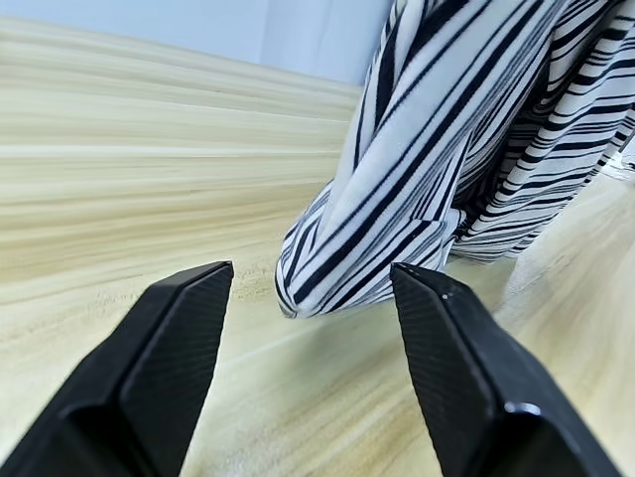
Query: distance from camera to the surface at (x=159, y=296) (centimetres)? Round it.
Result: It's roughly 7 centimetres from the lens.
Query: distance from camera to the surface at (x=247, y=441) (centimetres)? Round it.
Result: It's roughly 11 centimetres from the lens.
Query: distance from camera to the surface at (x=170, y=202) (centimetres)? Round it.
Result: It's roughly 20 centimetres from the lens.
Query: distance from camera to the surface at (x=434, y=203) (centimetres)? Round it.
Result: It's roughly 12 centimetres from the lens.
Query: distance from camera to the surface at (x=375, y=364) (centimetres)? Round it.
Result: It's roughly 15 centimetres from the lens.
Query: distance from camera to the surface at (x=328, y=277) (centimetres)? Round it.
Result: It's roughly 11 centimetres from the lens.
